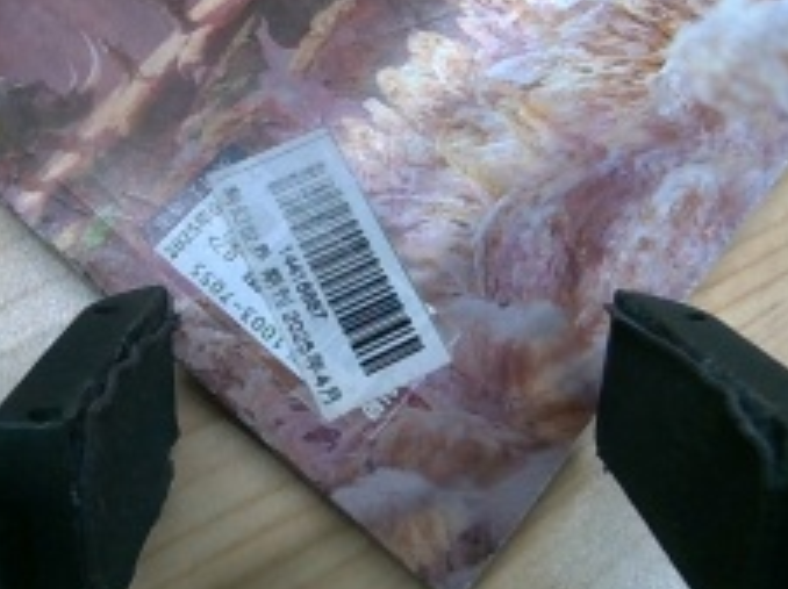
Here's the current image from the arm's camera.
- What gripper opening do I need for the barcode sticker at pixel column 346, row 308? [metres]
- About 0.019 m across.
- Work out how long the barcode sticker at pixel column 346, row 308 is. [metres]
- Probably 0.040 m.
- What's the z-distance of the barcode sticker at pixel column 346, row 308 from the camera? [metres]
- The depth is 0.109 m.
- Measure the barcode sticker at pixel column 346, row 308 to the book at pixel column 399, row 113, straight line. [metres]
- Best guess: 0.033 m.
